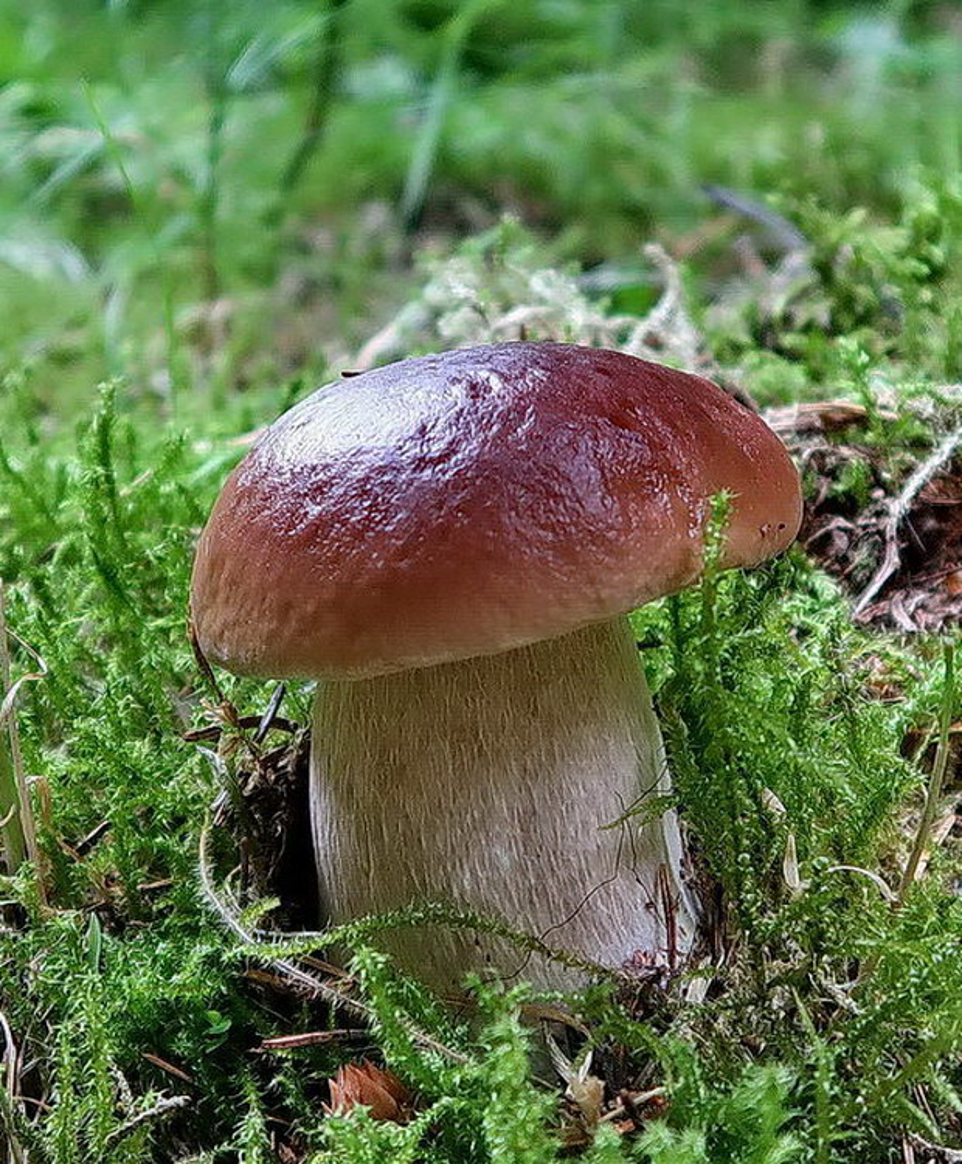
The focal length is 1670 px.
the wood fragment at (312, 1039) vs the mushroom cap at (475, 511) (larger): The mushroom cap
the mushroom cap at (475, 511) z-depth: 23.0 cm
point-to-point distance the mushroom cap at (475, 511)–the wood fragment at (312, 1039): 9.0 cm
the mushroom stem at (503, 807) width, estimated: 5.6 cm
